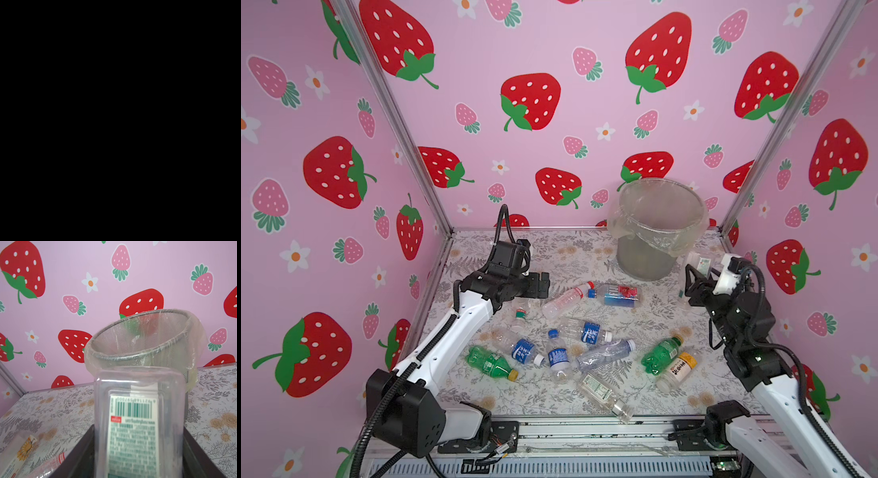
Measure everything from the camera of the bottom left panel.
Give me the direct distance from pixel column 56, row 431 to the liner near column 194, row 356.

A straight line from pixel column 56, row 431 to the liner near column 194, row 356 would be 0.556 m long.

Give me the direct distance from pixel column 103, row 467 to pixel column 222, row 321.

A straight line from pixel column 103, row 467 to pixel column 222, row 321 would be 0.590 m long.

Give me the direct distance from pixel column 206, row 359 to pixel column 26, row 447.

A straight line from pixel column 206, row 359 to pixel column 26, row 447 would be 0.739 m long.

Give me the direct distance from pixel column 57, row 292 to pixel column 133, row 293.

A straight line from pixel column 57, row 292 to pixel column 133, row 293 would be 0.303 m long.

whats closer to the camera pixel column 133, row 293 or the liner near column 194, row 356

From the camera's viewpoint, the closer of pixel column 133, row 293 and the liner near column 194, row 356 is the liner near column 194, row 356.

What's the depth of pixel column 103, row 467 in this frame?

Measured from the camera, pixel column 103, row 467 is 0.069 m away.

